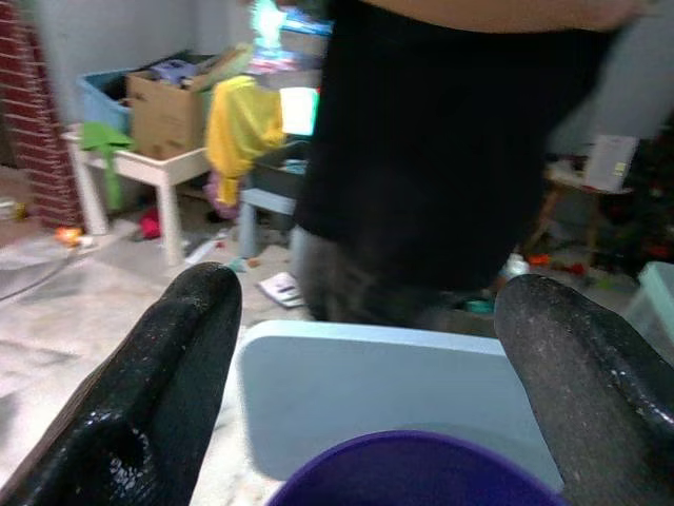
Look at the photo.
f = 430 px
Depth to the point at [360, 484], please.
about 38.3 centimetres

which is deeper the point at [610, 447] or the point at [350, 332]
the point at [350, 332]

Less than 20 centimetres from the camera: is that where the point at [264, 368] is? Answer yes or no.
no

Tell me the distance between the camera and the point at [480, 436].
about 44.3 centimetres

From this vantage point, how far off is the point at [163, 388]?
about 6.1 centimetres

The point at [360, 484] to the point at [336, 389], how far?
about 8.7 centimetres

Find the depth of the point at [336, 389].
about 42.9 centimetres

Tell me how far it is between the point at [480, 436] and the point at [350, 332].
about 17.8 centimetres

